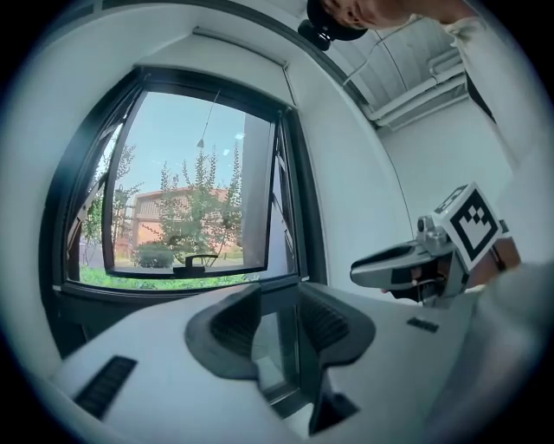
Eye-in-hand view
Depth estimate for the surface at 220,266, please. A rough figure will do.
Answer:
49 centimetres
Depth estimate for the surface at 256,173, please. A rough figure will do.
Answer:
57 centimetres
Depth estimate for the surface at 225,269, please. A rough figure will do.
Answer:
50 centimetres
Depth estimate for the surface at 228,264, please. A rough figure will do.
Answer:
51 centimetres
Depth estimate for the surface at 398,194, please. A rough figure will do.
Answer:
24 centimetres
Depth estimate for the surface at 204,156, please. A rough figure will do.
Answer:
45 centimetres
